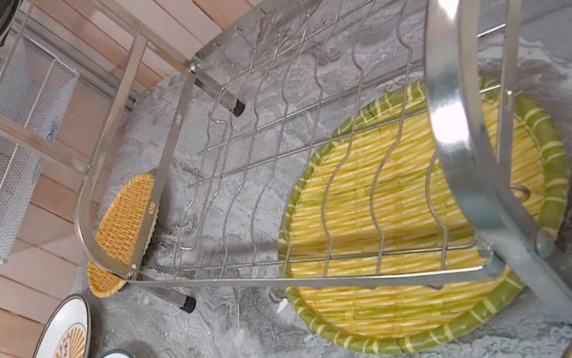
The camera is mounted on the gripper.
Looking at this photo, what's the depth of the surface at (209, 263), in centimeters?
45.1cm
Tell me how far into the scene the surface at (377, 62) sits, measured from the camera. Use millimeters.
423mm
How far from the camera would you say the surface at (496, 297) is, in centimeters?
24.8cm
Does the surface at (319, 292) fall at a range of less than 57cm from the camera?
yes
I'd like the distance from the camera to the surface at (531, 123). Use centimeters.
28.5cm
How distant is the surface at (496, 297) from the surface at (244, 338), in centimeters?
19.6cm
